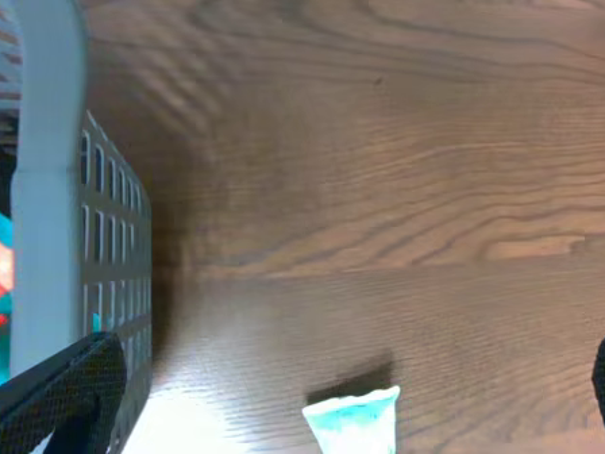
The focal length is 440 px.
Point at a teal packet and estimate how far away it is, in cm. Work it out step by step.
Position in the image: (351, 420)
Endpoints: (307, 420), (395, 420)
Size in pixels = 395 - 307 = 88 px
Real size: about 7.7 cm
Distance = focal length * real size / size in pixels = 440 * 7.7 / 88 = 38.5 cm
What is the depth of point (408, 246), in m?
0.438
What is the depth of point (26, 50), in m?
0.142
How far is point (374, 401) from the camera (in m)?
0.383
